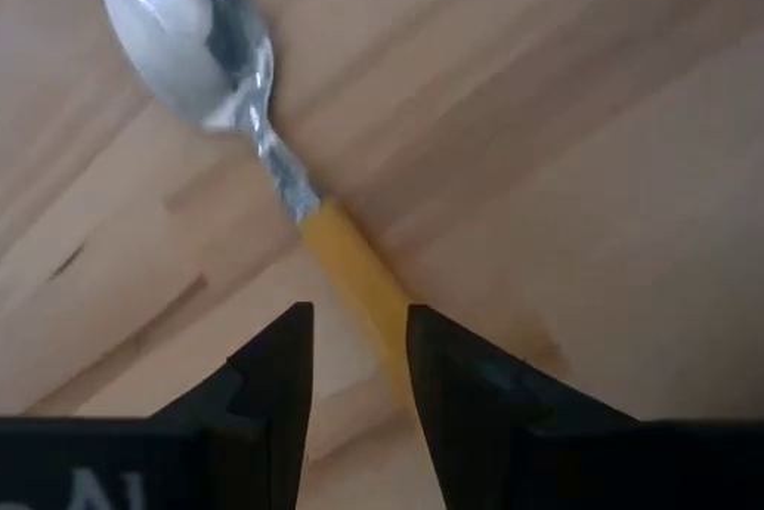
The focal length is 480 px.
Query: If the orange handle at (350, 266) were stacked directly on top of the spoon at (195, 45), which way would the orange handle at (350, 266) have to shift sideways in the image: left or right? Format: JSON
Result: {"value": "left"}
Query: Moving the orange handle at (350, 266) only sideways to close the gap with the spoon at (195, 45), does it go right or left? Format: JSON
Result: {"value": "left"}
